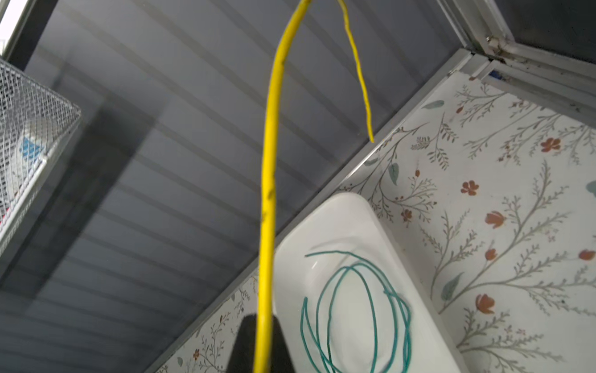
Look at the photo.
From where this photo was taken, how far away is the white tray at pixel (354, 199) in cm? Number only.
36.2
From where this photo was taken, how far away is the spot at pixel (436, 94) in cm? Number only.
42.3
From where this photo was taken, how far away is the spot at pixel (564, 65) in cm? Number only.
36.8
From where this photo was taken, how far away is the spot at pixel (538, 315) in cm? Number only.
26.7
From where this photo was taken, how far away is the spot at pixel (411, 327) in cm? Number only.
32.1
